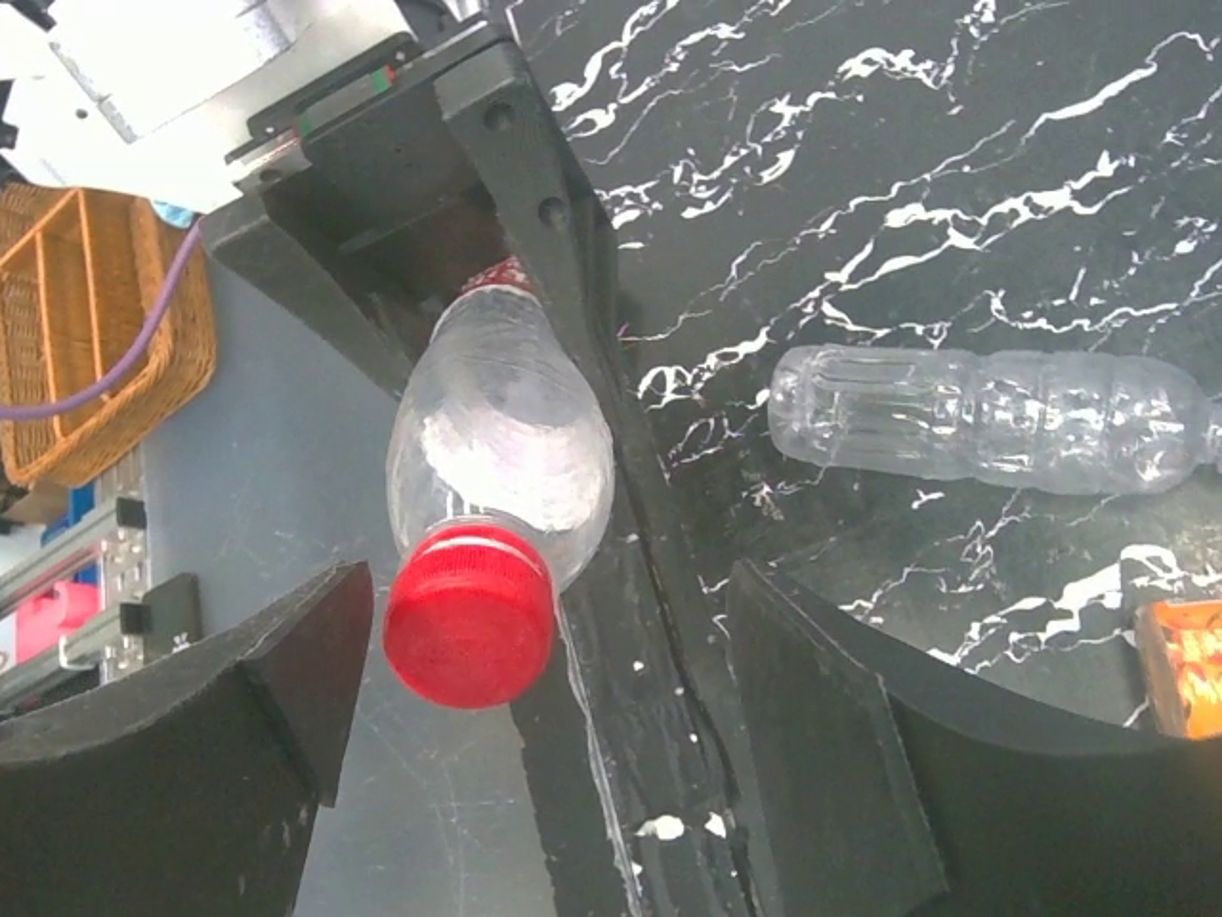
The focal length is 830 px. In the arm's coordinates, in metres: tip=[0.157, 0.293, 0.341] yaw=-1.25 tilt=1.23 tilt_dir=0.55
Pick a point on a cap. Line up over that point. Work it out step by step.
Cap: pixel (470, 625)
Spot straight below the gripper: (896, 660)
Error right in the image ≈ -0.014 m
Error up in the image ≈ -0.009 m (as if seen from straight overhead; perspective puts the point's pixel above the landing spot)
Image right, in the arm's axes = (cos(yaw), sin(yaw)) = (cos(-1.25), sin(-1.25)) = (0.315, -0.949)
Image up, in the arm's axes = (-sin(yaw), cos(yaw)) = (0.949, 0.315)
Move = error right * image right + error up * image up = -0.014 * (0.315, -0.949) + (-0.009) * (0.949, 0.315) = (-0.013, 0.010) m
New position = tip + move = (0.157, 0.293) + (-0.013, 0.010) = (0.144, 0.303) m
Distance to move = sqrt((-0.013)^2 + 0.010^2) = 0.016 m
Lined up before the move (within 0.02 m)? 0.016 < 0.02, so yes
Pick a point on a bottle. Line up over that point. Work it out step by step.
Bottle: pixel (1049, 421)
Spot straight below the gripper: (896, 660)
Error right in the image ≈ 0.085 m
Error up in the image ≈ 0.093 m
Image right, in the arm's axes = (cos(yaw), sin(yaw)) = (cos(-1.25), sin(-1.25)) = (0.315, -0.949)
Image up, in the arm's axes = (-sin(yaw), cos(yaw)) = (0.949, 0.315)
Move = error right * image right + error up * image up = 0.085 * (0.315, -0.949) + 0.093 * (0.949, 0.315) = (0.115, -0.051) m
New position = tip + move = (0.157, 0.293) + (0.115, -0.051) = (0.272, 0.242) m
Distance to move = sqrt(0.115^2 + (-0.051)^2) = 0.126 m
Lined up before the move (within 0.02 m)? 0.126 >= 0.02, so no
